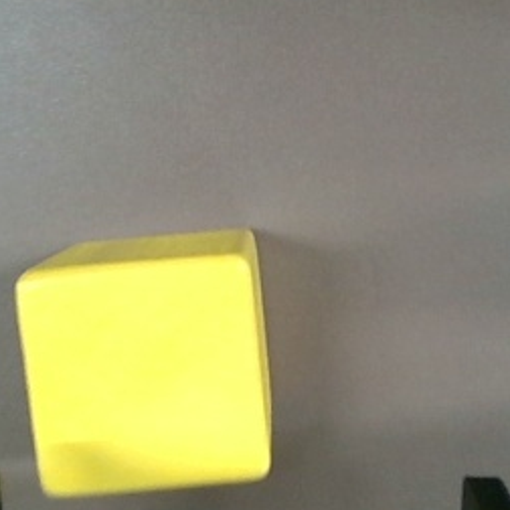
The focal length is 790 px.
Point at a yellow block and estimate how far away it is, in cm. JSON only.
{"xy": [144, 341], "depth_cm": 16.3}
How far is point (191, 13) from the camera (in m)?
0.203
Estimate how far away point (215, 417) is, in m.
0.166
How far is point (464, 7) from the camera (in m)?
0.204
